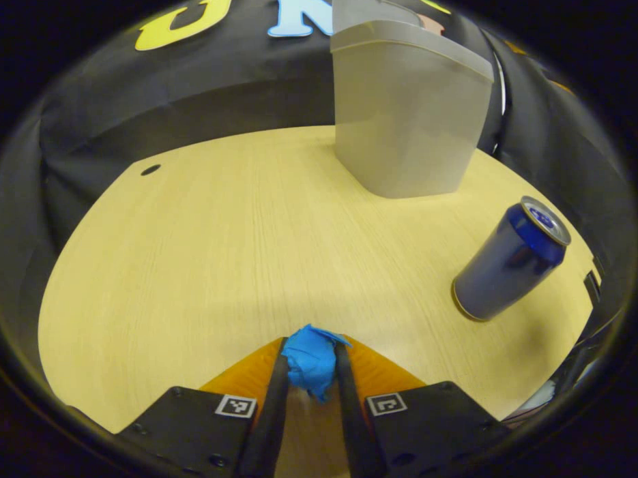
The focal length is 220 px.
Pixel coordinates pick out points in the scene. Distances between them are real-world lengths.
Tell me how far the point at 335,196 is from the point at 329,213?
0.046 metres

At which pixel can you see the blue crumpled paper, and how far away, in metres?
[310, 359], 0.105 metres

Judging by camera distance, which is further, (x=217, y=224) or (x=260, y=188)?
(x=260, y=188)

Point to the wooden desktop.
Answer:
(228,247)

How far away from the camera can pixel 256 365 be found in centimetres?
9.8

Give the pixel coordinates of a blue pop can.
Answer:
[508, 260]

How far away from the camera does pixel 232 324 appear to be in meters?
0.163

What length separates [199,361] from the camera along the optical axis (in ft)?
0.439

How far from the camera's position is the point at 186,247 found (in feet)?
0.741

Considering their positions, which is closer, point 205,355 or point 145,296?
point 205,355

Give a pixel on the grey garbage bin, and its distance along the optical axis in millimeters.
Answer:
(404, 114), 196 millimeters

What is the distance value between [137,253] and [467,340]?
0.395m

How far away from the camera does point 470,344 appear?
0.473ft

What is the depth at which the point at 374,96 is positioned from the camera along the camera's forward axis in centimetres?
20.7

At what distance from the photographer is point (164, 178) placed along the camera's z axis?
371mm

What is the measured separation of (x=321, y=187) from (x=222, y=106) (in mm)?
502

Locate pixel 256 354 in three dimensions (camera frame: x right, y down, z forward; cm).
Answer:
(-3.7, 7.9, 11.1)

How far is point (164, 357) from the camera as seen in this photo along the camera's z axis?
0.423 ft

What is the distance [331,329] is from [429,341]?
89mm

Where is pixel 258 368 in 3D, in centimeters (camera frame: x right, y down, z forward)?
(-3.2, 7.9, 9.5)

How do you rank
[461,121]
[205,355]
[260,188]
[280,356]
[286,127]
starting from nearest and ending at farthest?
[280,356] → [205,355] → [461,121] → [260,188] → [286,127]
